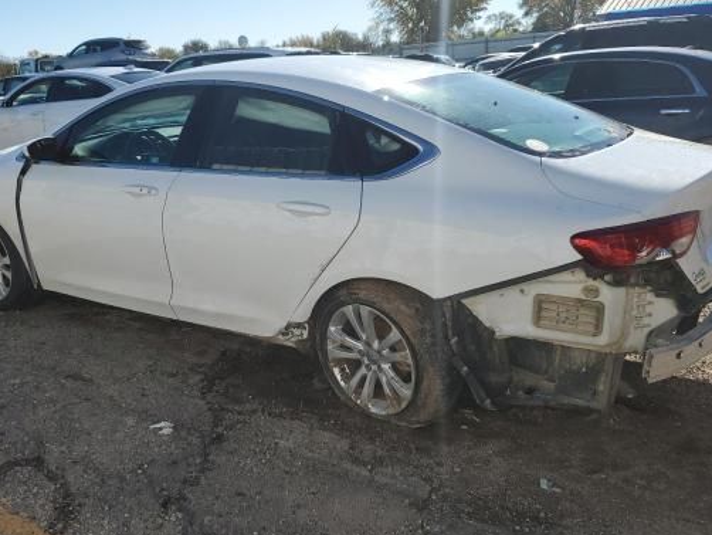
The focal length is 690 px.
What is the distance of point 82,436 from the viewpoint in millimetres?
3177

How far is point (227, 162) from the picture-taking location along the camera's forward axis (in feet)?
11.4

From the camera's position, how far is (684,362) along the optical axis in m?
2.72

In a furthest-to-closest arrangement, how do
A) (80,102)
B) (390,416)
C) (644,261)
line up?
(80,102)
(390,416)
(644,261)

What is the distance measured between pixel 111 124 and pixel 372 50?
51.3 metres

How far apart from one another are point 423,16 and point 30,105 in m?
51.2

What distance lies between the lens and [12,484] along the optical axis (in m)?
2.82

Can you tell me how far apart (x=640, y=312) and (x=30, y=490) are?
251 cm

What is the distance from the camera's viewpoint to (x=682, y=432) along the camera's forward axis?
10.4 ft

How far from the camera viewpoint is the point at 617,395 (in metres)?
3.01

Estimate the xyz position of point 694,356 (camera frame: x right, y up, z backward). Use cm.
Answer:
(132, -35, -276)

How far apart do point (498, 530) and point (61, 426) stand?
2059 mm

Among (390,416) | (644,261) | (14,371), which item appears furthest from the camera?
(14,371)

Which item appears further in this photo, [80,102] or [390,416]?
[80,102]

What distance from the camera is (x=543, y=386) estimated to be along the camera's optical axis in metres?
2.92

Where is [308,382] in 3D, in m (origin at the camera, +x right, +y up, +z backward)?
(-0.26, -0.61, -3.71)

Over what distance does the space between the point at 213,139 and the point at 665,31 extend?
8.37 m

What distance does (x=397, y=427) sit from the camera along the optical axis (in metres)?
3.23

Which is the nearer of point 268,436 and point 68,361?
point 268,436

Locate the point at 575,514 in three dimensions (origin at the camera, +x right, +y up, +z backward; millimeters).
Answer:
(822, -927, -2641)

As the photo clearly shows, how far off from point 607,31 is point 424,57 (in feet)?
25.1

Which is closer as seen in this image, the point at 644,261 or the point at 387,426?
the point at 644,261

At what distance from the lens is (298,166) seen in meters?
3.25
